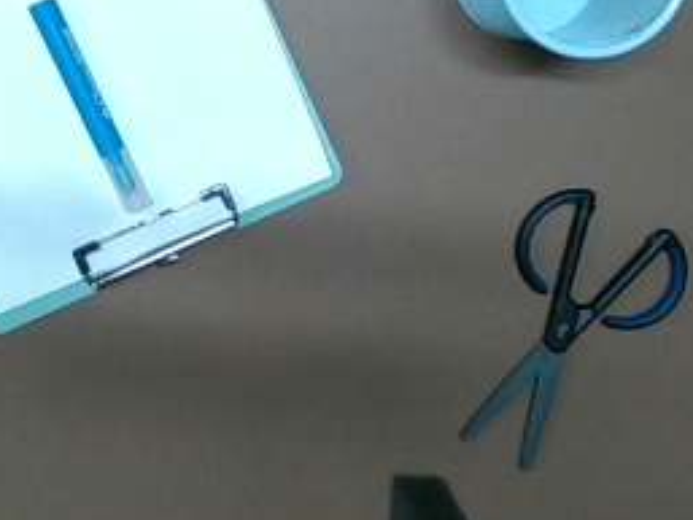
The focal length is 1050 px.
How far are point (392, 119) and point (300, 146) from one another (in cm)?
5.3

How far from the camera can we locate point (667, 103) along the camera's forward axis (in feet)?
2.00

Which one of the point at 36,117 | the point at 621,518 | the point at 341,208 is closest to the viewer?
the point at 36,117

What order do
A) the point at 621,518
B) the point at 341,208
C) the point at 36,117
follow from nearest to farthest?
1. the point at 36,117
2. the point at 341,208
3. the point at 621,518

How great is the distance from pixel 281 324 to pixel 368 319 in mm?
49

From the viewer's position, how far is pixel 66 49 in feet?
1.78

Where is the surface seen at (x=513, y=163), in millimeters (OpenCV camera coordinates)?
(91, -55, 604)

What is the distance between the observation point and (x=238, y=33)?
0.56m

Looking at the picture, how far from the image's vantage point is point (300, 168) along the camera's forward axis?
23.01 inches

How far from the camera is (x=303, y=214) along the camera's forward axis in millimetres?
594

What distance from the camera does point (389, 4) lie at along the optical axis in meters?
0.57

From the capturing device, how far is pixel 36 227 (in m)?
0.57

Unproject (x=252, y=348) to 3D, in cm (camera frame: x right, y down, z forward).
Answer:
(-5.5, 5.0, 60.7)

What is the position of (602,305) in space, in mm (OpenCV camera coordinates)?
(140, 23, 625)

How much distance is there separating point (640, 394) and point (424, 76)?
0.22 metres

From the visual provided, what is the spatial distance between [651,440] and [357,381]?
0.563 ft

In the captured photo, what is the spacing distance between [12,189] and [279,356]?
17.9cm

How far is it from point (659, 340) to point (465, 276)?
4.59 inches

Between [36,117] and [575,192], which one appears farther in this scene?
[575,192]

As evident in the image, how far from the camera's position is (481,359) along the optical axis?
0.63m

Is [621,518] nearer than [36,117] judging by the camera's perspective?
No

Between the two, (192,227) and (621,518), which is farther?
(621,518)

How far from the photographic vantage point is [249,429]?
2.025 feet
